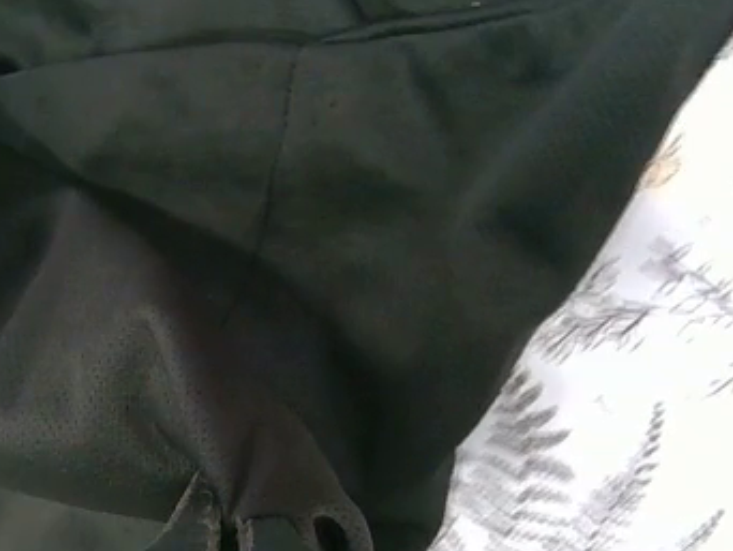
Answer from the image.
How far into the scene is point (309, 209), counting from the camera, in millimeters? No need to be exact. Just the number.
207
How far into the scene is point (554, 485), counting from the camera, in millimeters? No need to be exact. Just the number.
206
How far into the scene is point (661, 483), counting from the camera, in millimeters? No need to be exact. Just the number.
200
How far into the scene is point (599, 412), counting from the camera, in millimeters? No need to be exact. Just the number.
202
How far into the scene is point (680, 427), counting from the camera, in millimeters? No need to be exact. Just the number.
198
